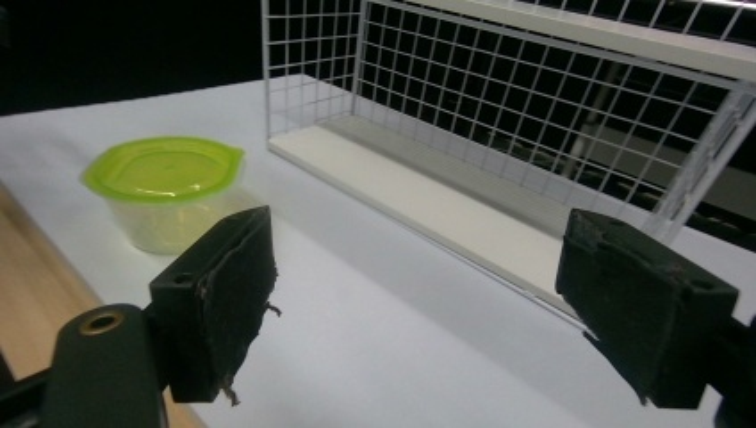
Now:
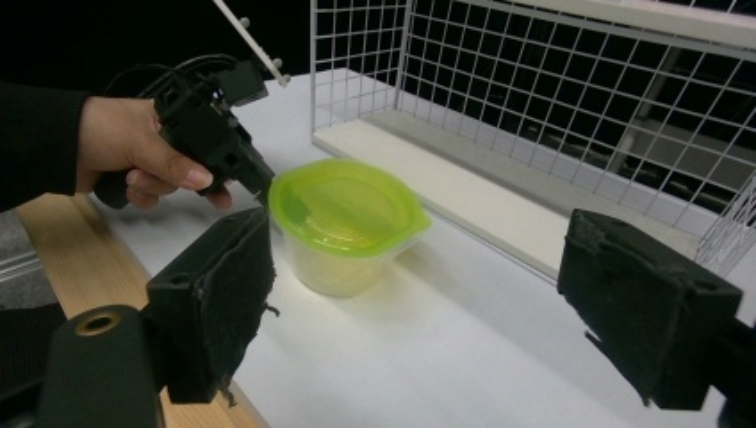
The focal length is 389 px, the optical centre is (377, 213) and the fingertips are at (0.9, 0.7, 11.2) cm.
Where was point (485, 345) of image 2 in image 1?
[436, 342]
